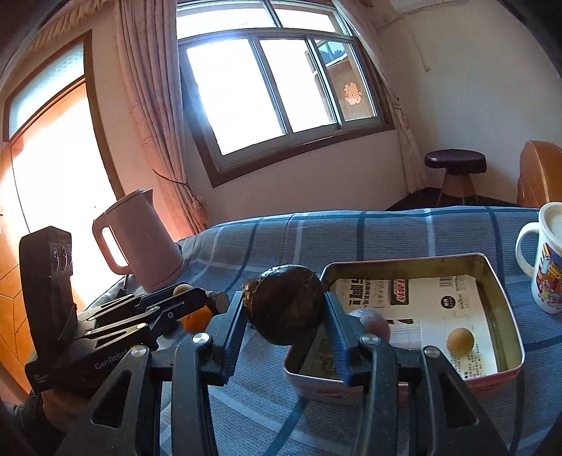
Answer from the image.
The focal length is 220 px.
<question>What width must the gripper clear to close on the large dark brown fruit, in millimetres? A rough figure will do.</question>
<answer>approx. 41 mm</answer>
